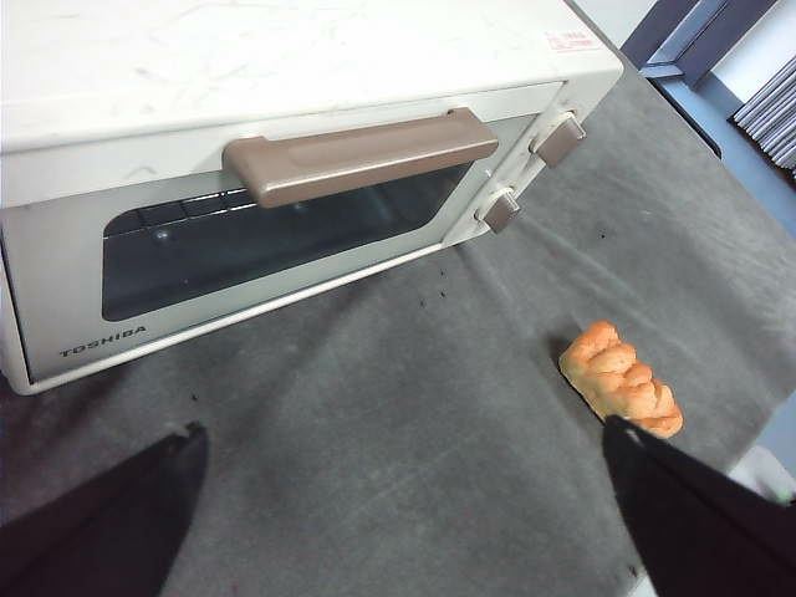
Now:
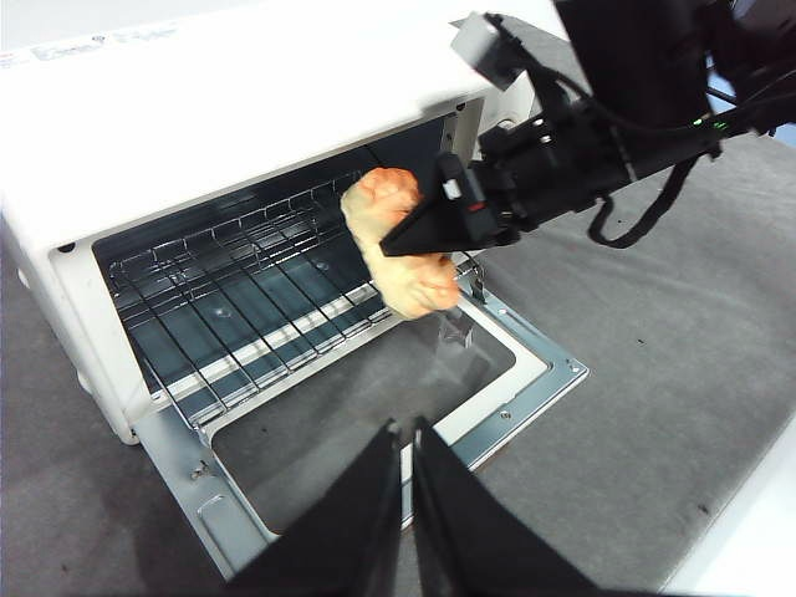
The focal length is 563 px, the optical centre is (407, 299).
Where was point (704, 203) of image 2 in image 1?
[677, 237]
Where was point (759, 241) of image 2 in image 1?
[718, 293]
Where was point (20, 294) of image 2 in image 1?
out of view
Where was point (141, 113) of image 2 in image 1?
out of view
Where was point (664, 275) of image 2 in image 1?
[634, 307]
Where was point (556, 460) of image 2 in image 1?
[507, 490]
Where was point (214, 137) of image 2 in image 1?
[251, 39]
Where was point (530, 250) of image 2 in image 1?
[515, 246]
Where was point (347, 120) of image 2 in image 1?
[419, 68]
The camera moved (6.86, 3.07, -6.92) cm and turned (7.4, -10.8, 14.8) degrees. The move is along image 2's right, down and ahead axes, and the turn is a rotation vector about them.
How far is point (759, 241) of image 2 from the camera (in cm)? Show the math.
Same point in image 1: (718, 293)
Lens distortion: small
With the camera's turn undone = (718, 293) rotated by (-7.4, 10.8, -14.8) degrees = (868, 264)
Parallax in x = 868 - 759 = 109 px
Pixels from centre = 868 - 407 = 461 px
Depth = (focal length * move right - pixels from centre * move ahead) / parallax = (563 * 6.86 - 461 * (-6.92)) / 109 = (3862.18 - (-3190.12)) / 109 = 7052.3 / 109 = 64.7 cm
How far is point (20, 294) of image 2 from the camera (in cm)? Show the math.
Same point in image 1: out of view, so can't triangulate
Depth by eye ~ 48.8 cm
